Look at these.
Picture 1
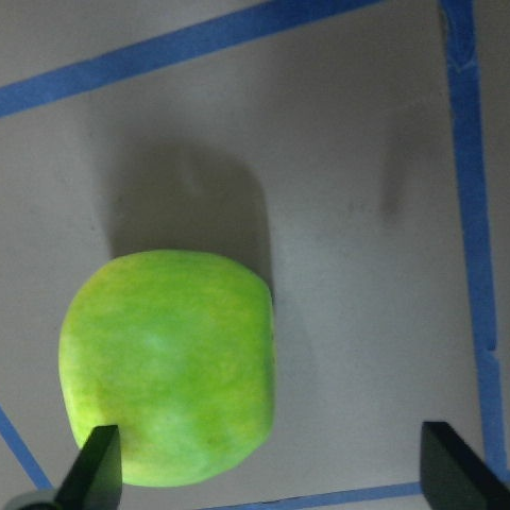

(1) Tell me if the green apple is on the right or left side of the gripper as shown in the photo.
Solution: left
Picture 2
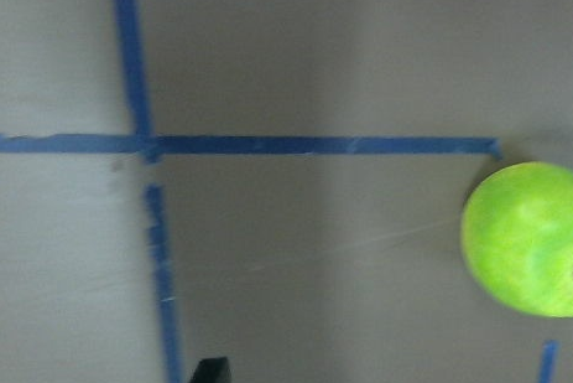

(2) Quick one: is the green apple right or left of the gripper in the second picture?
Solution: right
